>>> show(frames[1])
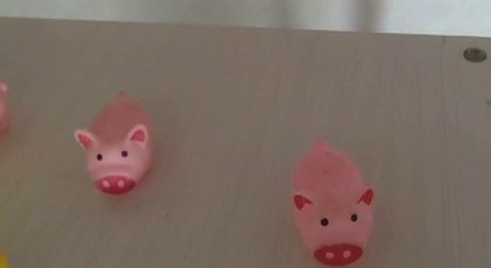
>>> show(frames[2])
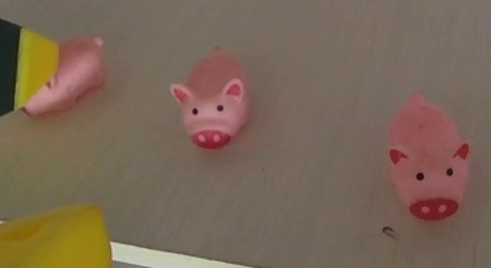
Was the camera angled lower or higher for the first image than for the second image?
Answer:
higher
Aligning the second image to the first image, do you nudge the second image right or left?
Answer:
left
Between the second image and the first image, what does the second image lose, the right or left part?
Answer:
right
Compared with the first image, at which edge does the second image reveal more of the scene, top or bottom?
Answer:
bottom
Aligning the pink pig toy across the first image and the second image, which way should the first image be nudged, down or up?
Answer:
up
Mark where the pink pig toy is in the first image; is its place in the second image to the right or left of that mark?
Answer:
right
